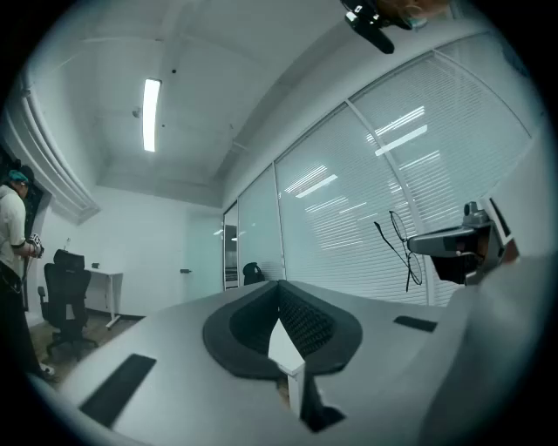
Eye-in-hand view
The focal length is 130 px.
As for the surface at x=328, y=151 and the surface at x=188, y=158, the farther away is the surface at x=188, y=158.
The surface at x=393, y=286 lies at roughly 57.1 cm from the camera.
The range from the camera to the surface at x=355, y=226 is 82.6 cm.
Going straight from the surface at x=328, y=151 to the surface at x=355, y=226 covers 73.0 cm.
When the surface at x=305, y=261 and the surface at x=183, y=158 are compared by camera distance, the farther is the surface at x=183, y=158.
